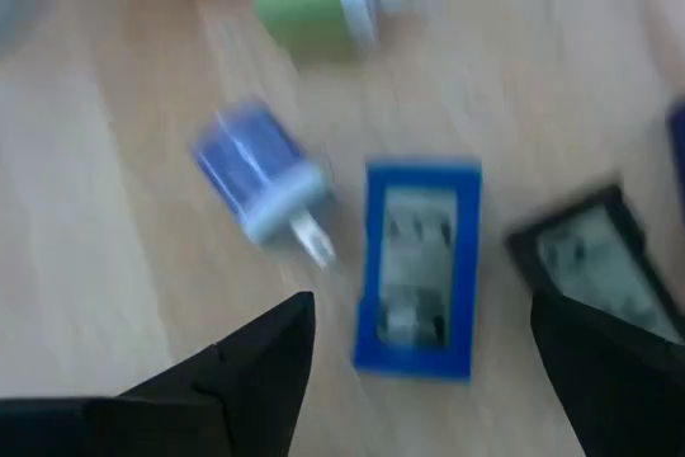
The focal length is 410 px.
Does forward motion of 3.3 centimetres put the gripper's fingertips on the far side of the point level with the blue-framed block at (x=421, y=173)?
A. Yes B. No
B
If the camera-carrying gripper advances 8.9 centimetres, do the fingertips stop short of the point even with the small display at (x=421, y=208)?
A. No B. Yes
A
